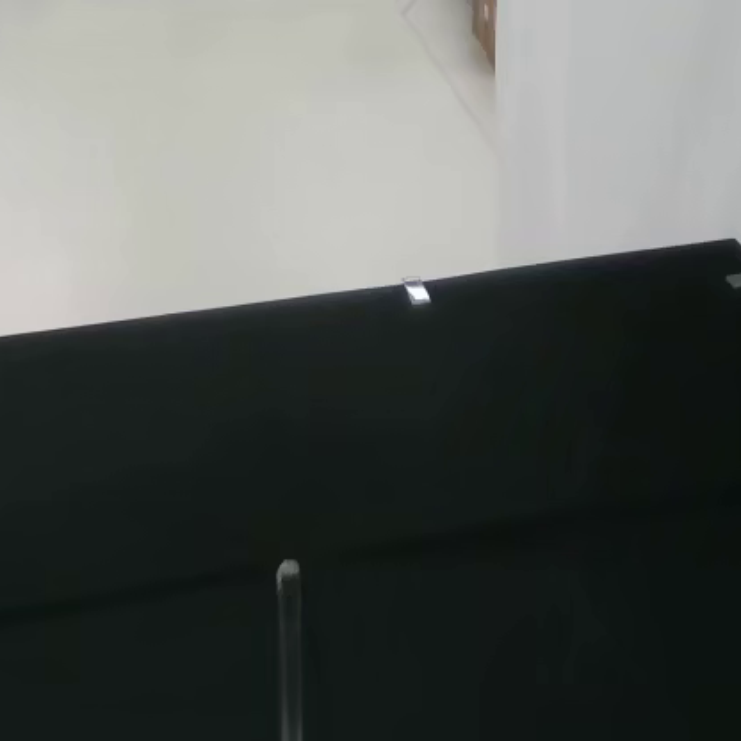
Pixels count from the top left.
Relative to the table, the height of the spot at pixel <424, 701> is 0 centimeters.
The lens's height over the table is 53 centimeters.
